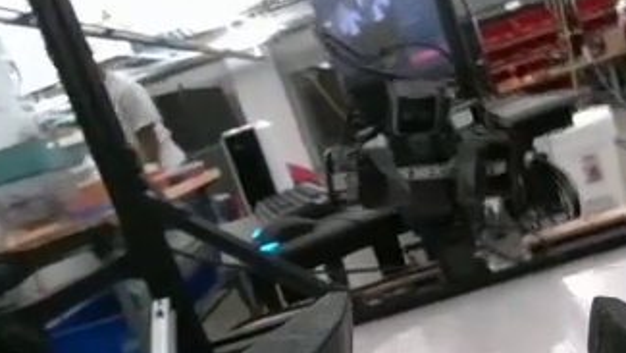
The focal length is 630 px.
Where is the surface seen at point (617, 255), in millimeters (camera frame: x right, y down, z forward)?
(378, 97, 718)

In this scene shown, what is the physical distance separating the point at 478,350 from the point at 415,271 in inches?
10.00

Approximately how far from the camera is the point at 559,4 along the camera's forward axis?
4.156m

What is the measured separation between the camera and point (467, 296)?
0.771 meters

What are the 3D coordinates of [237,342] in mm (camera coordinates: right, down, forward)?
(-98, 223, 846)

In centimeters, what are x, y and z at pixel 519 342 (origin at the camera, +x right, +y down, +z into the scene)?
(20.7, 16.6, 59.1)

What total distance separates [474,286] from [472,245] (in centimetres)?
5.4

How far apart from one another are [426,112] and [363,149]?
0.075m

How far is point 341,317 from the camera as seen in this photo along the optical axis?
0.095 meters

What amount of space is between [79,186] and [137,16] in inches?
76.24

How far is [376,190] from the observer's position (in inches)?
23.85

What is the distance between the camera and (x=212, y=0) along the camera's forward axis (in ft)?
14.163

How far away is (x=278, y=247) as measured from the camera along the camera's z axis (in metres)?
1.144

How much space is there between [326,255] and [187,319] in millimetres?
390

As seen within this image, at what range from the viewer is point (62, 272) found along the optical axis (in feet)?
3.090

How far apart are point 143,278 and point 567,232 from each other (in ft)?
1.847

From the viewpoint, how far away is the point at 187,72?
4321 mm

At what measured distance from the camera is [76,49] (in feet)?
2.520
